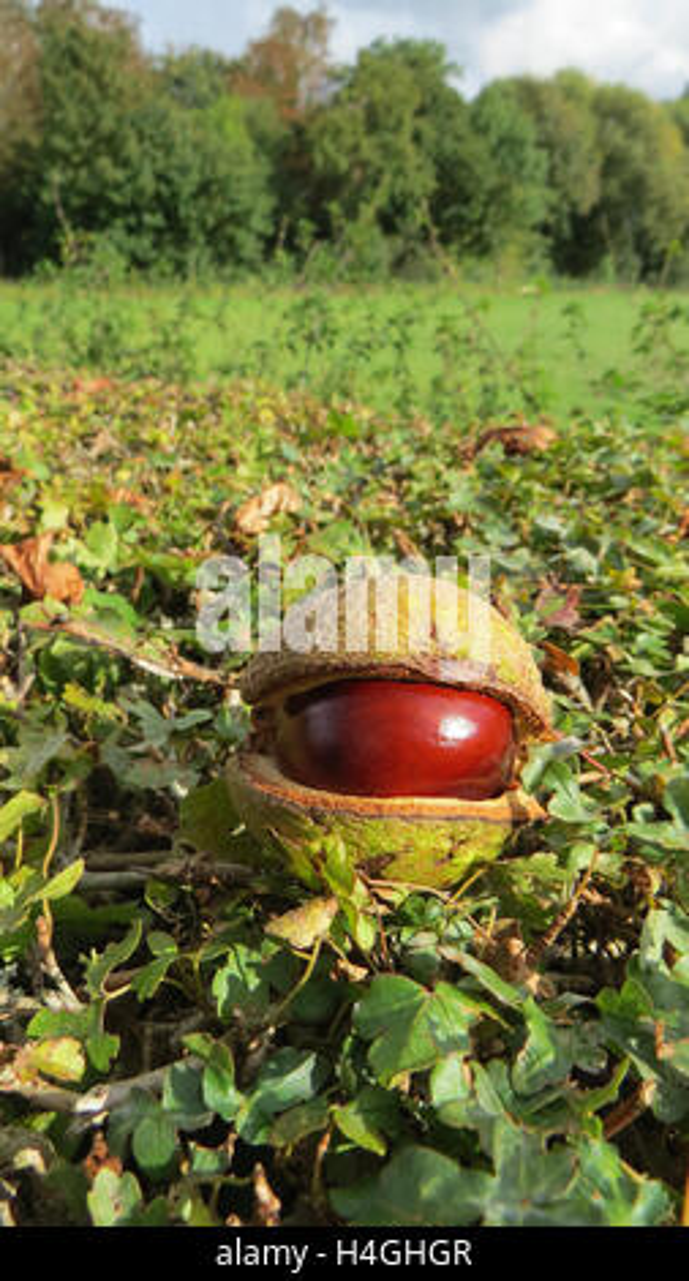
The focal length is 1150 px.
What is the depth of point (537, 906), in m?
0.175
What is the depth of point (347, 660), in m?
0.172
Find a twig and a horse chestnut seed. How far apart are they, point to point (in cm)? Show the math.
Twig: at (134, 655), depth ≈ 22.9 cm
Horse chestnut seed: at (396, 739), depth ≈ 17.2 cm
Difference in the image plane ≈ 5.1 cm
Depth difference = 22.9 - 17.2 = 5.7 cm
Straight-line distance = √(difference in the image plane² + depth difference²) = √(5.1² + 5.7²) = 7.6 cm
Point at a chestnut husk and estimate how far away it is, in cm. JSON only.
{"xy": [396, 819], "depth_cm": 16.6}
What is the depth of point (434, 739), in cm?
17.3
